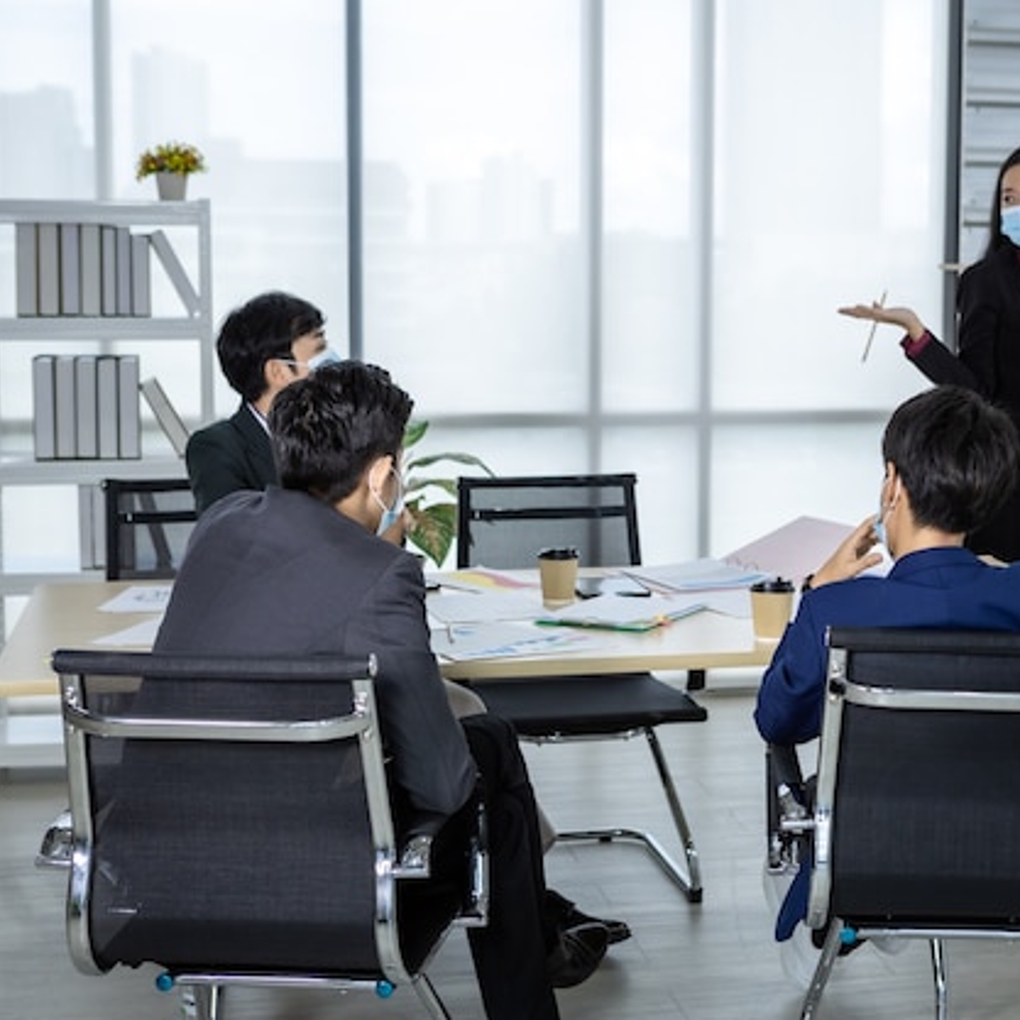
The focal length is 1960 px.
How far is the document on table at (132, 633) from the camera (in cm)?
326.9
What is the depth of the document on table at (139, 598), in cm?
370.7
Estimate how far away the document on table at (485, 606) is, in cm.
362.5
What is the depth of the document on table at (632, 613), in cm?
354.3
